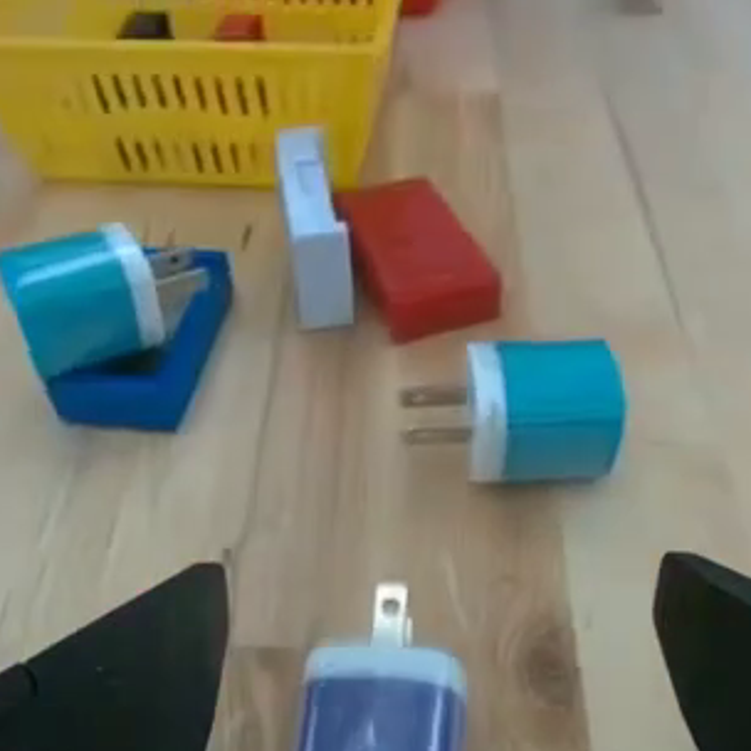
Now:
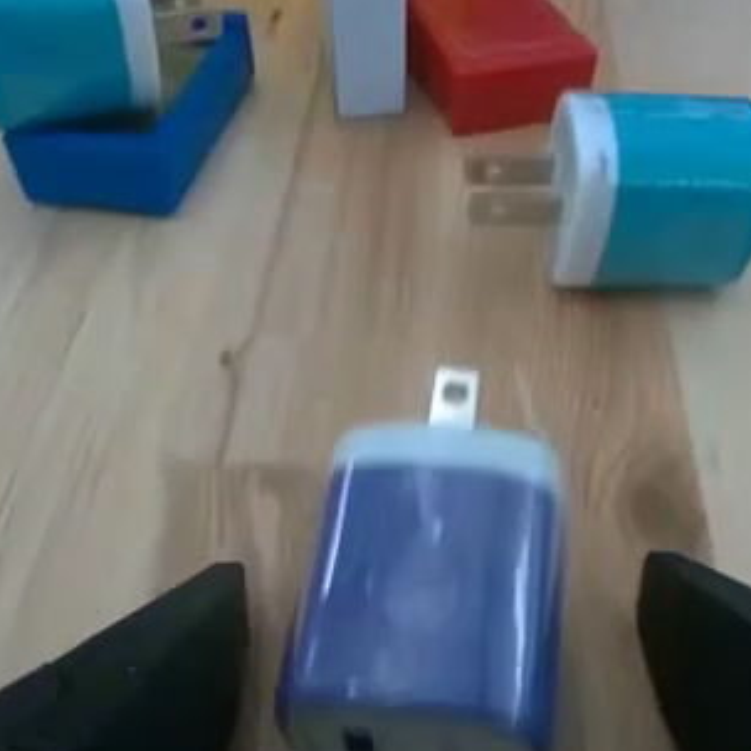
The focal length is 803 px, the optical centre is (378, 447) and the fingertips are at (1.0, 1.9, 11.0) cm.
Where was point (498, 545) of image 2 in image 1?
[419, 734]
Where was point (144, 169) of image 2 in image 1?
[153, 399]
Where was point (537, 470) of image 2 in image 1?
[444, 675]
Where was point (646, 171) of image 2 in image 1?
[528, 411]
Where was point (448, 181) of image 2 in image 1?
[390, 385]
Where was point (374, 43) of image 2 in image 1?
[326, 277]
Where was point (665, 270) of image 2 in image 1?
[552, 470]
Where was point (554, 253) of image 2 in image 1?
[469, 461]
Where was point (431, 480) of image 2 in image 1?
[370, 689]
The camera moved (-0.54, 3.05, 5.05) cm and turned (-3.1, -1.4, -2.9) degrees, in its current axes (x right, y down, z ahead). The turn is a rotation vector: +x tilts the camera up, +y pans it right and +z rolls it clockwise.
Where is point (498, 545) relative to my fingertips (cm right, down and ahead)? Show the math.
In image 1: (419, 734)
Lens distortion: small
Corrected for the turn = (419, 734) rotated by (3.1, 1.4, 2.9) degrees = (425, 688)
Parallax in y = 688 - 545 = 143 px
Pixels from centre = 688 - 447 = 241 px
Depth = (focal length · move down - pixels from centre · move ahead) / parallax = (803 · 3.05 - 241 · 5.05) / 143 = (2449.15 - 1217.05) / 143 = 1232.1 / 143 = 8.6 cm
Right of the camera = (x - centre x) · depth / focal length = (498 - 378) · 8.6 / 803 = 1.3 cm
Down from the camera = (y - centre y) · depth / focal length = (545 - 447) · 8.6 / 803 = 1.0 cm
From the fingertips = (right, down, depth) - fingertips = (1.3, 1.0, 8.6) - (1.0, 1.9, 11.0) = (0.3, -0.9, -2.4) cm
Between the fingers? maybe
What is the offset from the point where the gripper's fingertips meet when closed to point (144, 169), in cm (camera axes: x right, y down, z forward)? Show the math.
In image 1: (153, 399)
Lens distortion: small
Corrected for the turn = (153, 399) rotated by (3.1, 1.4, 2.9) degrees = (177, 345)
Parallax in y = 345 - 169 = 176 px
Pixels from centre = 345 - 447 = -102 px
Depth = (focal length · move down - pixels from centre · move ahead) / parallax = (803 · 3.05 - (-102) · 5.05) / 176 = (2449.15 - (-515.1)) / 176 = 2964.25 / 176 = 16.8 cm
Right of the camera = (x - centre x) · depth / focal length = (144 - 378) · 16.8 / 803 = -4.9 cm
Down from the camera = (y - centre y) · depth / focal length = (169 - 447) · 16.8 / 803 = -5.8 cm
From the fingertips = (right, down, depth) - fingertips = (-4.9, -5.8, 16.8) - (1.0, 1.9, 11.0) = (-5.9, -7.7, 5.8) cm
Between the fingers? no
